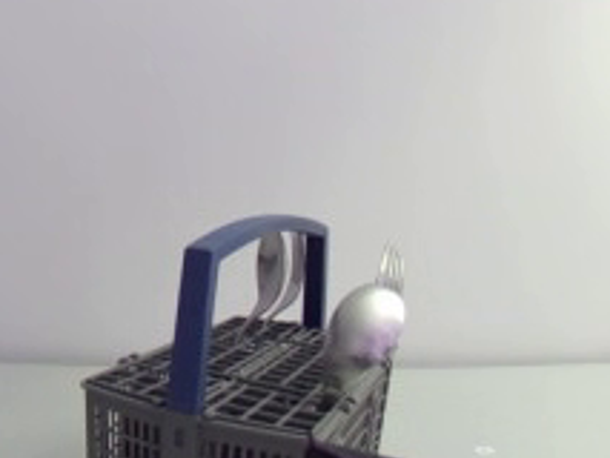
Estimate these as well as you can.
<question>In terms of depth, which comes first from the camera: pixel (64, 239) or the spoon @ (370, 322)?</question>
<answer>The spoon @ (370, 322)</answer>
<question>Need to know if pixel (150, 210) is further from the camera than pixel (485, 270). True or false?</question>
<answer>False</answer>
<question>Between pixel (342, 50) and pixel (608, 150), which is further from where the shot was taken?</question>
<answer>Pixel (608, 150)</answer>
<question>As seen in the photo, which lies farther from the camera: pixel (408, 7) or pixel (353, 382)?</question>
<answer>Pixel (408, 7)</answer>
<question>Not the pixel distance, the real one: how far is pixel (408, 7) from the spoon @ (370, 322)?</question>
<answer>56.2 cm</answer>
